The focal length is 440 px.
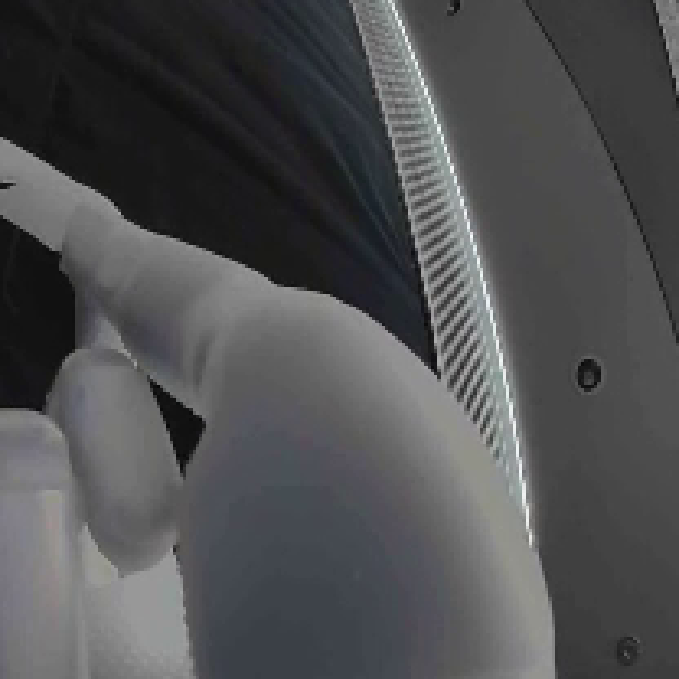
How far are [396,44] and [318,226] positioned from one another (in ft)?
4.008

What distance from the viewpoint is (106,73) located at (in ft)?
2.189

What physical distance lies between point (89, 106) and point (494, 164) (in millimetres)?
1416

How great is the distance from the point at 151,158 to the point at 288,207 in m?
0.403

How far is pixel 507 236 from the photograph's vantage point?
61.20 inches

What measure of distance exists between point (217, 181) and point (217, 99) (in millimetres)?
199

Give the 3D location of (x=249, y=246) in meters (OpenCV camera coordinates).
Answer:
(-0.180, -0.155, 0.892)

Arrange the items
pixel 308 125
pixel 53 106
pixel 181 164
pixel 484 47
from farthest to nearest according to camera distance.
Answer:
pixel 484 47, pixel 308 125, pixel 181 164, pixel 53 106

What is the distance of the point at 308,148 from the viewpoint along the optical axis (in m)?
1.235

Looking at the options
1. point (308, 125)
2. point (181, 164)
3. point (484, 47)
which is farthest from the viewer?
point (484, 47)

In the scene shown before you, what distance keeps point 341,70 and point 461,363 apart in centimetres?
99.6

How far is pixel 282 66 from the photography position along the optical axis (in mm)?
1248

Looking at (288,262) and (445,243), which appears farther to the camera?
(445,243)

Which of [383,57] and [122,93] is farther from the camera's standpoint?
[383,57]

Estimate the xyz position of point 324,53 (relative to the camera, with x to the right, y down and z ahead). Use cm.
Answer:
(-1.0, -86.3, 157.7)

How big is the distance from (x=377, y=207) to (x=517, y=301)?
21.37 inches

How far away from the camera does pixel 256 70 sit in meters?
1.114

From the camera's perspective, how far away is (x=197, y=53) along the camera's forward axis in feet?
3.001

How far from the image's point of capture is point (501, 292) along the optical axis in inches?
60.65

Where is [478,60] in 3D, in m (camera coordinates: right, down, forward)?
(0.612, -0.889, 1.698)

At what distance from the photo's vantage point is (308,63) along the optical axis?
1418 millimetres

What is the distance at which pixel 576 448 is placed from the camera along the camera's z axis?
131.8 cm
